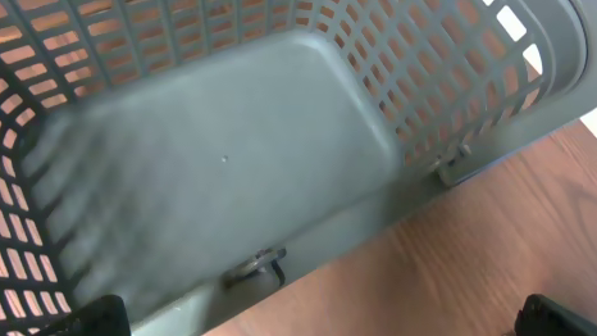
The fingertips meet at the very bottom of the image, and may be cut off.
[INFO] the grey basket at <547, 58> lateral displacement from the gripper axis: Right by 15.2 centimeters.
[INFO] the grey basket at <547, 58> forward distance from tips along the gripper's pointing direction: 21.0 centimeters.
